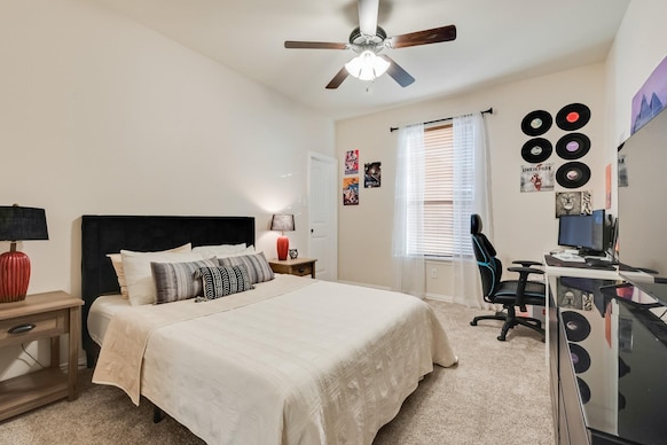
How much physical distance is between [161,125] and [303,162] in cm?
196

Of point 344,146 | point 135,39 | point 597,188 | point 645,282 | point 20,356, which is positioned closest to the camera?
point 645,282

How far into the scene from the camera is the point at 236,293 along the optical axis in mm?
2393

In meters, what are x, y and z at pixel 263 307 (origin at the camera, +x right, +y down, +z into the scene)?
(-0.47, 0.57, 2.05)

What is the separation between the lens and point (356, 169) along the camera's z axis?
491cm

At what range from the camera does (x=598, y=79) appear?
3161 millimetres

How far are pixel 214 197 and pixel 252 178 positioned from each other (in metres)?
0.57

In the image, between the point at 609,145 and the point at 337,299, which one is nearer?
the point at 337,299

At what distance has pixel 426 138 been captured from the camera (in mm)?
4264

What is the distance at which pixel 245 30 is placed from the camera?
8.80 ft

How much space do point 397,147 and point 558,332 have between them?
3.49 meters

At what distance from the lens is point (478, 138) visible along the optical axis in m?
3.77

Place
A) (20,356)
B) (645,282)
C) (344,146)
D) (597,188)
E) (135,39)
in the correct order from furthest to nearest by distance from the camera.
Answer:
(344,146) → (597,188) → (135,39) → (20,356) → (645,282)

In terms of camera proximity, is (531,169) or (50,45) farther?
(531,169)

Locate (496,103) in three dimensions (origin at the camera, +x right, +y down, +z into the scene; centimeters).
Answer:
(203, -147, 372)

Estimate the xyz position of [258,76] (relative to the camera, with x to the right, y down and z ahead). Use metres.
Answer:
(-0.88, -1.71, 3.55)

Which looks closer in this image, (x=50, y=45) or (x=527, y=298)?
(x=50, y=45)

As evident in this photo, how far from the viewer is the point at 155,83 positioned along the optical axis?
9.11 ft

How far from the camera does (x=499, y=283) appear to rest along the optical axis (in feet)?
9.78

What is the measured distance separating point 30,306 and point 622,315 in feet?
10.2

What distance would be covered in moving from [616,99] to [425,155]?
2.02 m

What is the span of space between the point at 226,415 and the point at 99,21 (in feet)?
9.84

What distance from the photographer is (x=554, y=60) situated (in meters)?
3.10
